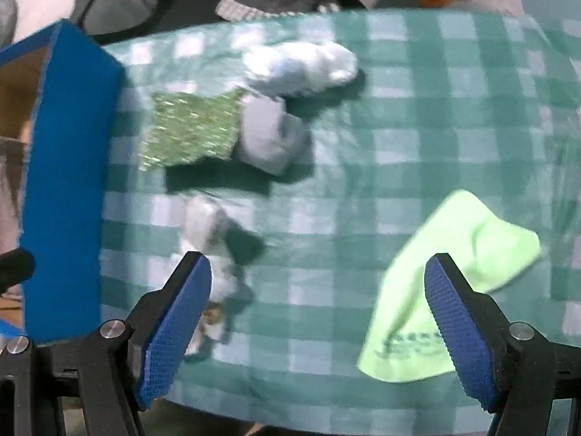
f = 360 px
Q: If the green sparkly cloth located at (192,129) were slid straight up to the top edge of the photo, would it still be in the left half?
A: yes
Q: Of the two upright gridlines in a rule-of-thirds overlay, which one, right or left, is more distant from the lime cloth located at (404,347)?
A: left
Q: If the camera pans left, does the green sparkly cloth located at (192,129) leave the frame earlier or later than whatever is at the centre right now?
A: later
